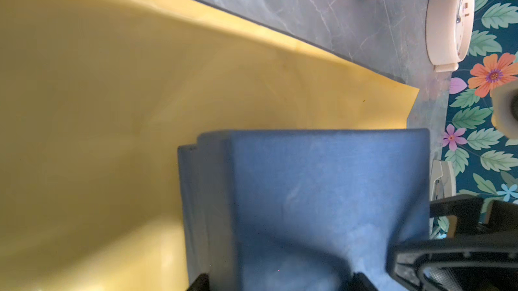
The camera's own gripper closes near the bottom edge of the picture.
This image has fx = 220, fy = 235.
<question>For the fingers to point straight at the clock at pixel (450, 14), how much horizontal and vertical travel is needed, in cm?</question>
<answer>Right 25.5 cm, up 12.6 cm.</answer>
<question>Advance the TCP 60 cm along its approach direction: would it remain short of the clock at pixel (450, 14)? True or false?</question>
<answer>False.</answer>
